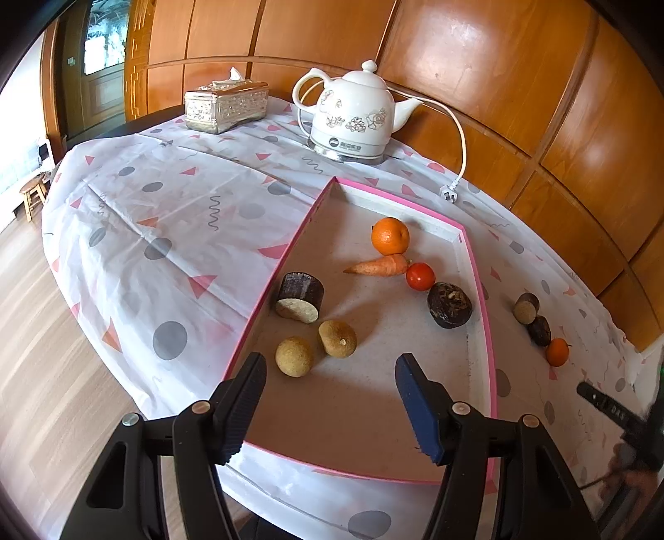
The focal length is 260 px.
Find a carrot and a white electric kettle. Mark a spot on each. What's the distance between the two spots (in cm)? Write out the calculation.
Carrot: pixel (393, 265), depth ≈ 23.2 cm
White electric kettle: pixel (356, 113), depth ≈ 34.2 cm
Offset in the image plane ≈ 26.4 cm
Depth offset = 34.2 - 23.2 = 11.0 cm
Straight-line distance = sqrt(offset in the image plane^2 + depth offset^2) = sqrt(26.4^2 + 11.0^2) = 28.6 cm
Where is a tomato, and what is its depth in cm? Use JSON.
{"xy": [420, 276], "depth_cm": 22.7}
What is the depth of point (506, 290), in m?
0.297
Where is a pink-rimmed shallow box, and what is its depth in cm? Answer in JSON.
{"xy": [340, 418], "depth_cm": 15.4}
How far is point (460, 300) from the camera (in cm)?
20.9
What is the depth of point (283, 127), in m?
0.465
